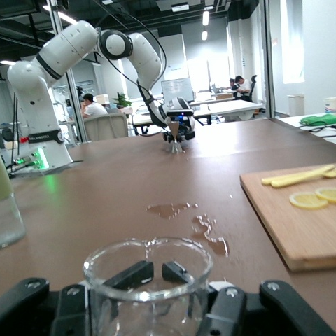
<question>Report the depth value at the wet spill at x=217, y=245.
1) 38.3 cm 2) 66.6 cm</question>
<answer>1</answer>
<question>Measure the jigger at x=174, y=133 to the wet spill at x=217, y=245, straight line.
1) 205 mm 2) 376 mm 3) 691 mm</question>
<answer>3</answer>
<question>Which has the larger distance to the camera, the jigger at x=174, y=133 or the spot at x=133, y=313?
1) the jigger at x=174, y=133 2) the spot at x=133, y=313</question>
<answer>1</answer>
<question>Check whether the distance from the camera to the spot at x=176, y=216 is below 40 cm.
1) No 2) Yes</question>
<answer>1</answer>
